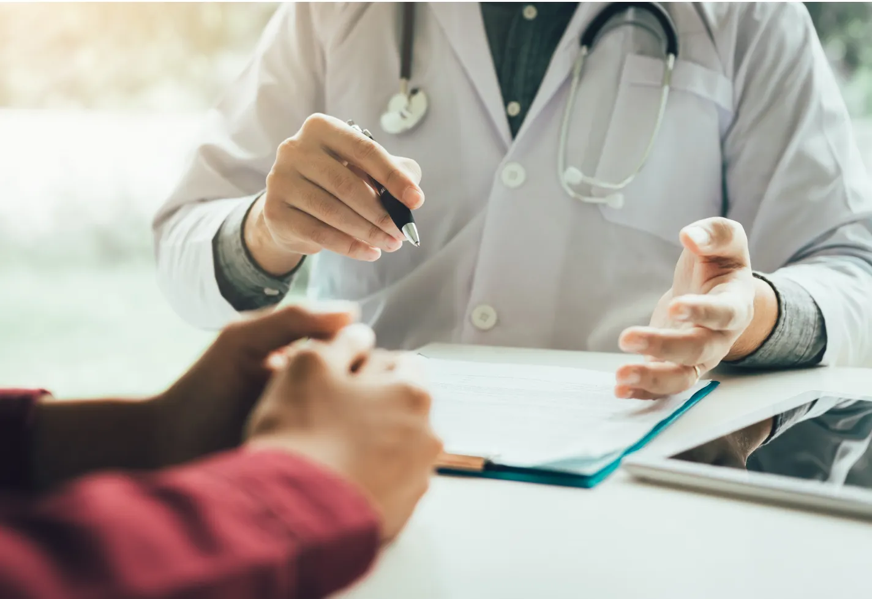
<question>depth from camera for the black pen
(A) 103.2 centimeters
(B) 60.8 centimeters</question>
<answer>A</answer>
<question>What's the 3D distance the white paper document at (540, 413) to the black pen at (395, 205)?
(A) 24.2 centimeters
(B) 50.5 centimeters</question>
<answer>A</answer>
